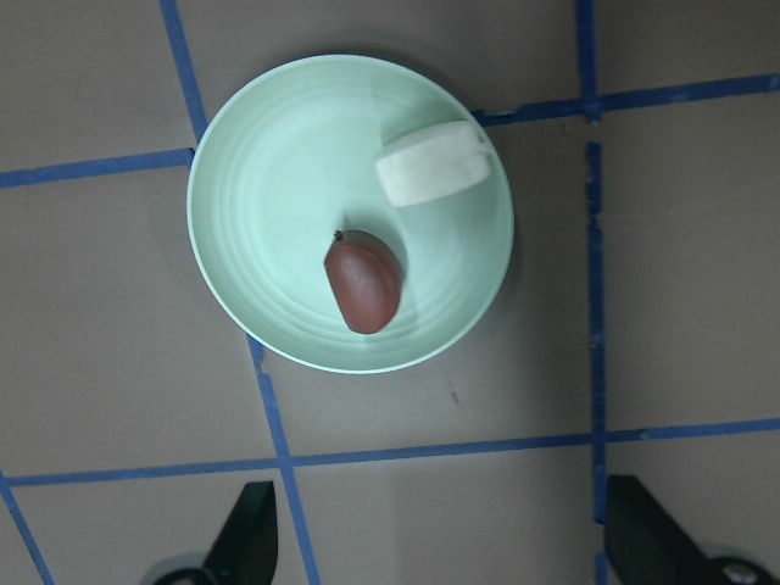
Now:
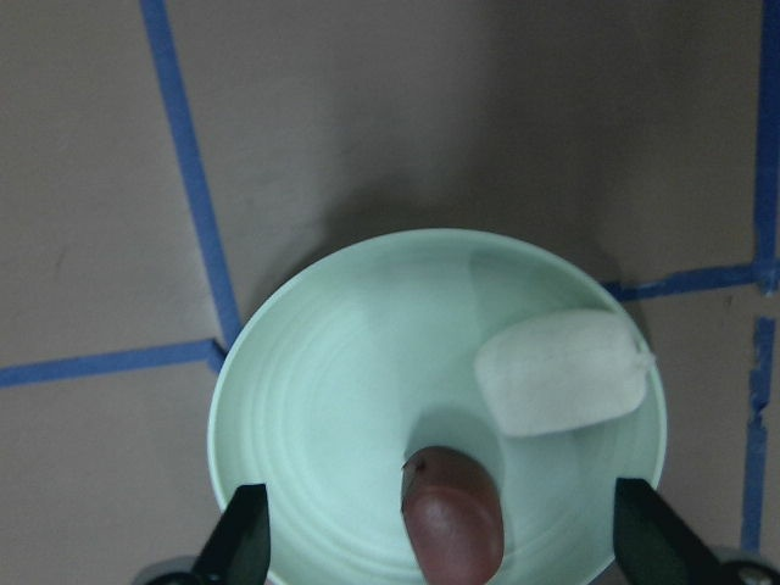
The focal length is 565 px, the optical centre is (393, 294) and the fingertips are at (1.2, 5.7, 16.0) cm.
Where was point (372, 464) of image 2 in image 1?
[310, 248]
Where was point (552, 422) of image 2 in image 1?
[423, 194]
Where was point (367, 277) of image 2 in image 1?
[298, 96]
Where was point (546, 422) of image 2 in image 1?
[419, 194]
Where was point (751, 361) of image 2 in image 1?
[585, 175]
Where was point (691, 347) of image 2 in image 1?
[539, 163]
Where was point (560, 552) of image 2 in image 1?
[449, 316]
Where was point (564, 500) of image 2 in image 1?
[452, 280]
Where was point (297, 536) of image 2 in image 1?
[258, 302]
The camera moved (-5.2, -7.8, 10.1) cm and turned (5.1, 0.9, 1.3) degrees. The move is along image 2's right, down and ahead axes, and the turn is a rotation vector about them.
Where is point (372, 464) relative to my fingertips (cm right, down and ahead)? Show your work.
Same point in image 1: (310, 248)
Lens distortion: small
With the camera's turn undone = (310, 248) rotated by (-5.1, -0.9, -1.3) degrees = (301, 300)
Shift in y = 300 - 464 = -164 px
Pixels from centre = 300 - 294 = 6 px
Depth = (focal length * move down - pixels from centre * move ahead) / shift = (565 * (-7.8) - 6 * 10.1) / (-164) = (-4407 - 60.6) / (-164) = -4467.6 / (-164) = 27.2 cm
Right of the camera = (x - centre x) * depth / focal length = (372 - 393) * 27.2 / 565 = -1.0 cm
Down from the camera = (y - centre y) * depth / focal length = (464 - 294) * 27.2 / 565 = 8.2 cm
From the fingertips = (right, down, depth) - fingertips = (-1.0, 8.2, 27.2) - (1.2, 5.7, 16.0) = (-2.2, 2.5, 11.2) cm
Is that point where the fingertips would close? no
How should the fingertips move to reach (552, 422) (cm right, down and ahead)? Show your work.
Same point in image 1: (423, 194)
Lens distortion: small
With the camera's turn undone = (423, 194) rotated by (-5.1, -0.9, -1.3) degrees = (412, 245)
Shift in y = 245 - 422 = -177 px
Pixels from centre = 245 - 294 = -49 px
Depth = (focal length * move down - pixels from centre * move ahead) / shift = (565 * (-7.8) - (-49) * 10.1) / (-177) = (-4407 - (-494.9)) / (-177) = -3912.1 / (-177) = 22.1 cm
Right of the camera = (x - centre x) * depth / focal length = (552 - 393) * 22.1 / 565 = 6.2 cm
Down from the camera = (y - centre y) * depth / focal length = (422 - 294) * 22.1 / 565 = 5.0 cm
From the fingertips = (right, down, depth) - fingertips = (6.2, 5.0, 22.1) - (1.2, 5.7, 16.0) = (5.0, -0.7, 6.1) cm
Is that point where the fingertips would close? no
